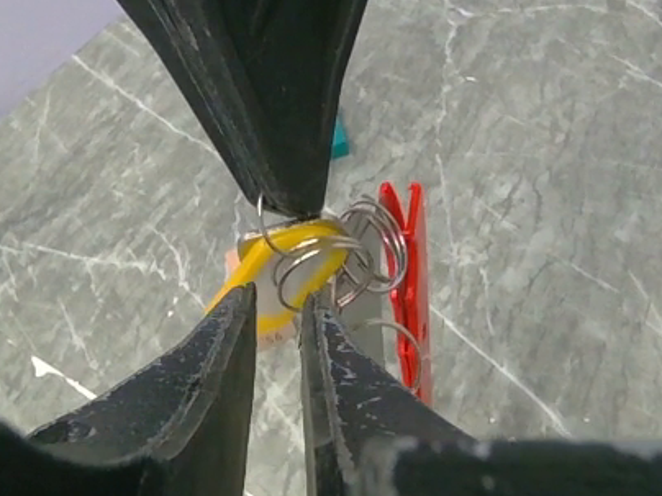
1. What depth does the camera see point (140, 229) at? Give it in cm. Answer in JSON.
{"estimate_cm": 52.2}
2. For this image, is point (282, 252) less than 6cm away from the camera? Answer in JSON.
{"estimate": false}
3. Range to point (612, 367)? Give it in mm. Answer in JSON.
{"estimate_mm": 363}
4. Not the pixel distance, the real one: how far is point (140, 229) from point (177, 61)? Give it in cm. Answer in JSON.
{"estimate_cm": 40.6}
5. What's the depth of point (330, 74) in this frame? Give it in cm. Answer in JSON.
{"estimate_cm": 14.6}
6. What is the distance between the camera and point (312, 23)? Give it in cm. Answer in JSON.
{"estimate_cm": 14.3}
